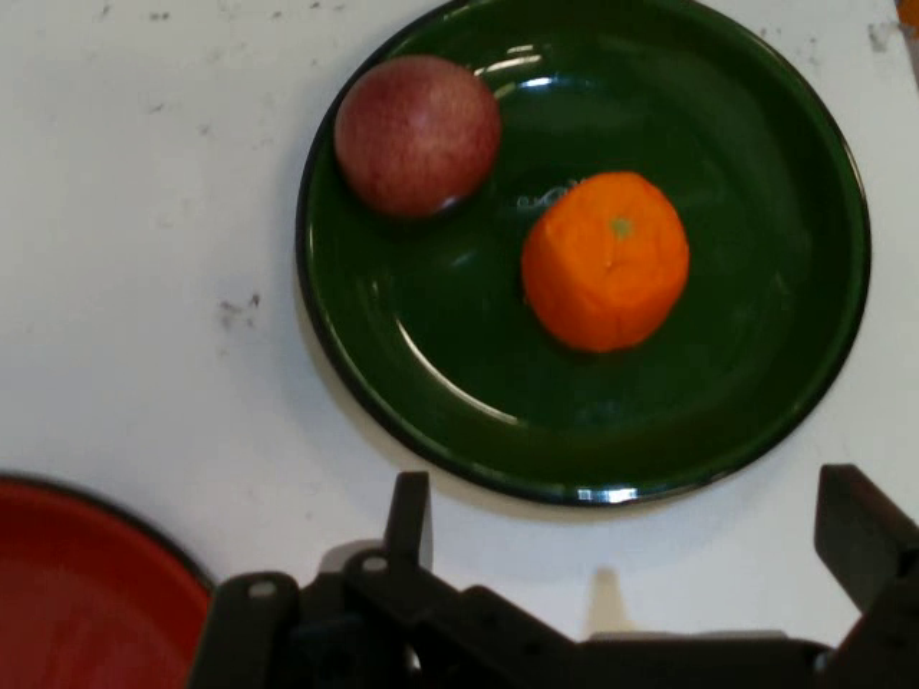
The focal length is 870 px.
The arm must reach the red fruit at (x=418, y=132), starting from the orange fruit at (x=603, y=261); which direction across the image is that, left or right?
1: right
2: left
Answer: 2
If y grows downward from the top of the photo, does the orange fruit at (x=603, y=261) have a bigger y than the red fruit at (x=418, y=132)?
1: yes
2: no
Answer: 1
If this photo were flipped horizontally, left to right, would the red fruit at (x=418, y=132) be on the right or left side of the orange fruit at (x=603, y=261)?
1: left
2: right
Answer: 2
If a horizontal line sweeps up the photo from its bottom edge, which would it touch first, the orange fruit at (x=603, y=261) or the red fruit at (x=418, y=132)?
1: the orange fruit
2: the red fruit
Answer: 1
